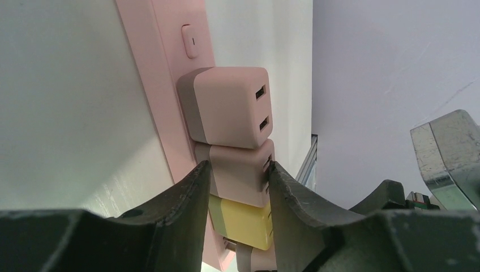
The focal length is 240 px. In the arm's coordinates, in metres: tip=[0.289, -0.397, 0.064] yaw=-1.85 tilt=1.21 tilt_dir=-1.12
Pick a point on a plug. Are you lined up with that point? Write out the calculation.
Plug: pixel (224, 93)
Spot straight below the gripper: (168, 154)
Gap right in the picture ≈ -0.019 m (as if seen from straight overhead; perspective puts the point's pixel right of the landing spot)
Gap up in the picture ≈ 0.044 m
Picture right, in the arm's axes = (cos(yaw), sin(yaw)) = (cos(-1.85), sin(-1.85)) = (-0.276, -0.961)
Picture up, in the arm's axes = (-sin(yaw), cos(yaw)) = (0.961, -0.276)
Move = gap right · picture right + gap up · picture up = -0.019 · (-0.276, -0.961) + 0.044 · (0.961, -0.276) = (0.048, 0.006) m
New position = tip + move = (0.289, -0.397) + (0.048, 0.006) = (0.337, -0.391) m
Distance to move = √(0.048² + 0.006²) = 0.048 m
Lined up (within 0.02 m)? 0.048 ≥ 0.02, so no
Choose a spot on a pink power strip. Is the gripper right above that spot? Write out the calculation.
Pink power strip: pixel (165, 42)
Spot straight below the gripper: (168, 154)
Gap right in the picture ≈ -0.026 m
Gap up in the picture ≈ 0.070 m
Picture right, in the arm's axes = (cos(yaw), sin(yaw)) = (cos(-1.85), sin(-1.85)) = (-0.276, -0.961)
Picture up, in the arm's axes = (-sin(yaw), cos(yaw)) = (0.961, -0.276)
Move = gap right · picture right + gap up · picture up = -0.026 · (-0.276, -0.961) + 0.070 · (0.961, -0.276) = (0.074, 0.006) m
New position = tip + move = (0.289, -0.397) + (0.074, 0.006) = (0.363, -0.391) m
Distance to move = √(0.074² + 0.006²) = 0.074 m
Lined up (within 0.02 m)? 0.074 ≥ 0.02, so no
